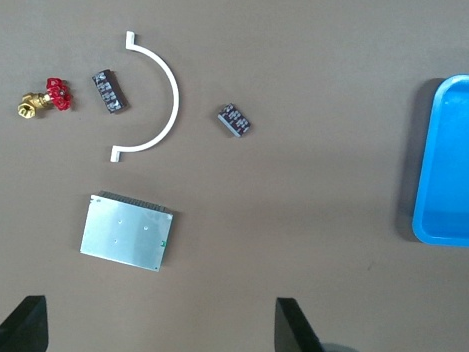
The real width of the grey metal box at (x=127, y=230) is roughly 13 cm.
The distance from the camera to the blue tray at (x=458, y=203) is 63 cm.
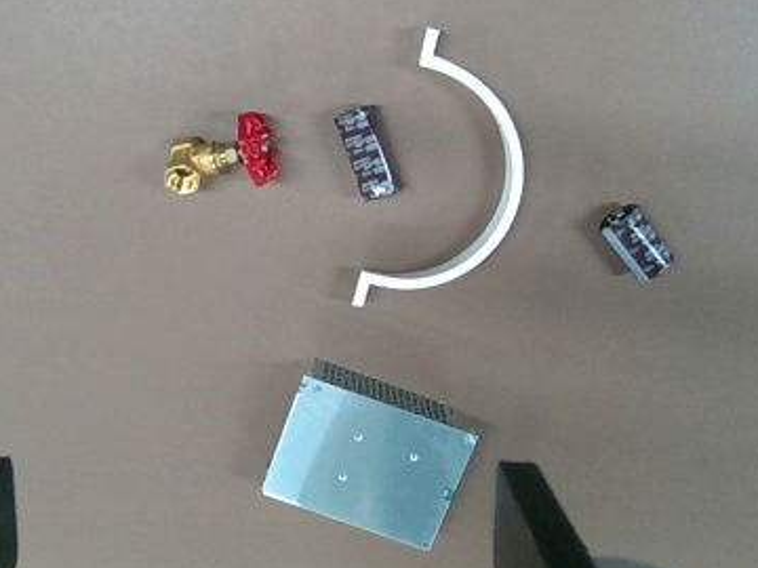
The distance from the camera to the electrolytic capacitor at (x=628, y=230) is 55 cm.
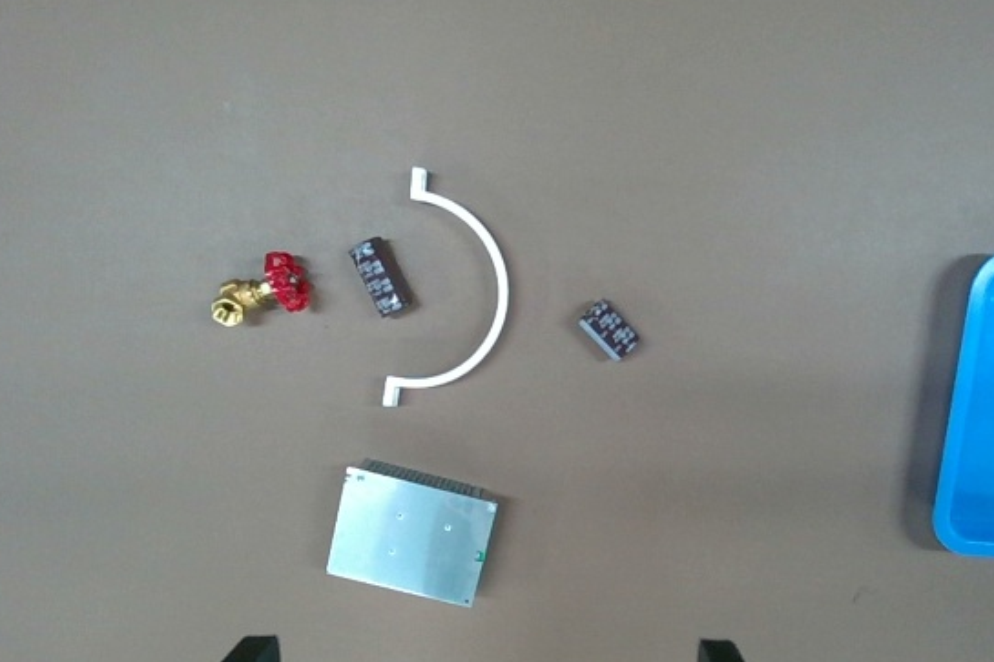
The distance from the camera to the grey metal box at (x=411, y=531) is 60 cm.
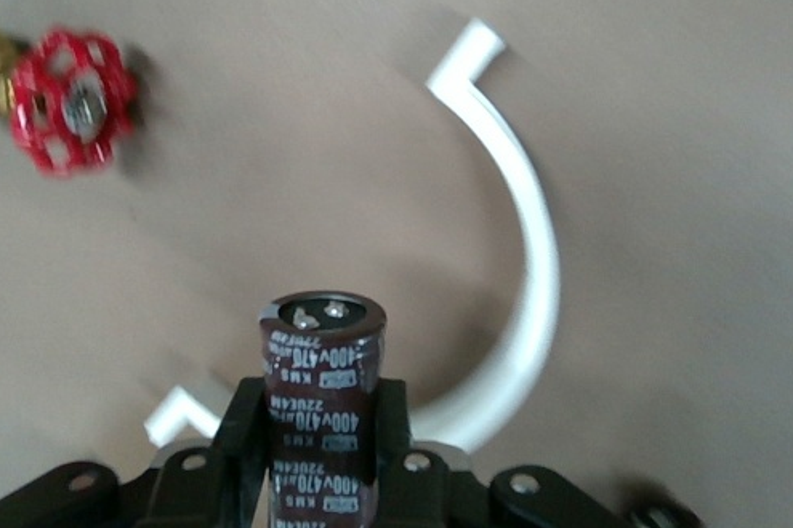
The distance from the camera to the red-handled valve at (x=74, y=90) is 20 cm.
